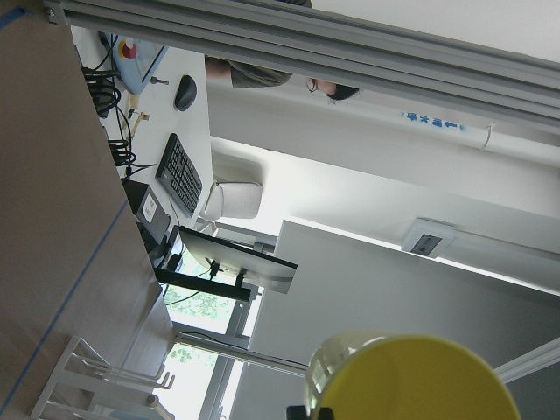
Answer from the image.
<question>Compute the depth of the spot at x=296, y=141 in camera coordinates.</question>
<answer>2.415 m.</answer>
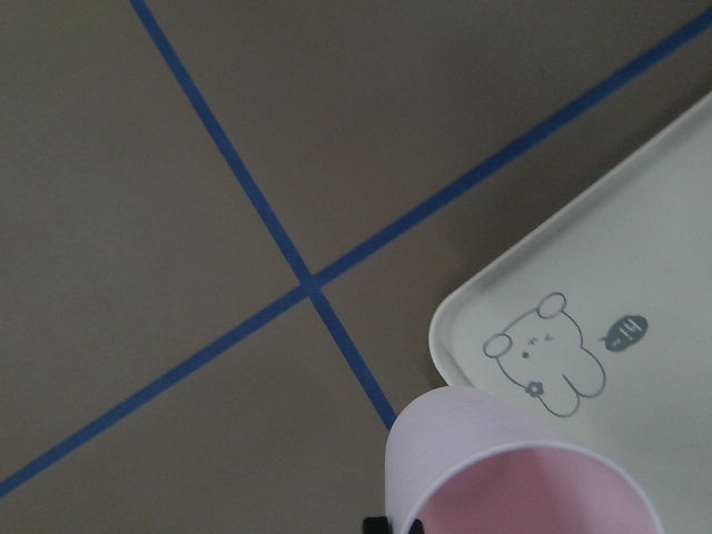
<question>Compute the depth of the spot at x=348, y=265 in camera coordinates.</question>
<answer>0.348 m.</answer>
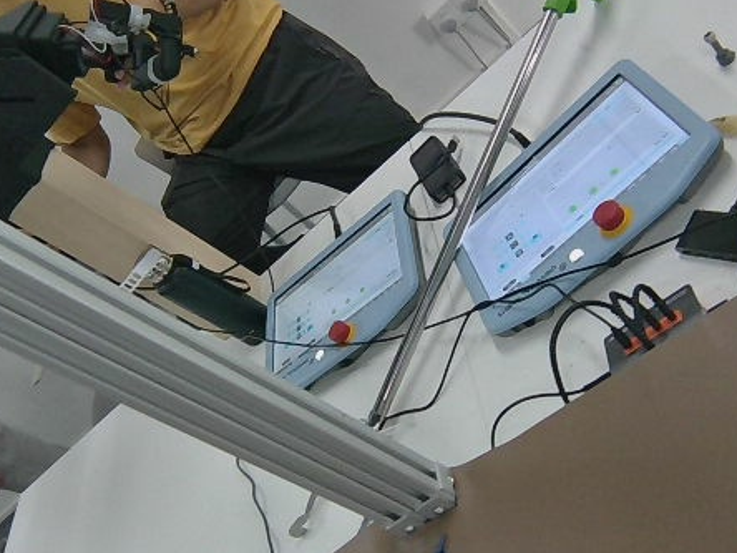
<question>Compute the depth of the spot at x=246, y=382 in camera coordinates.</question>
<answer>0.497 m.</answer>
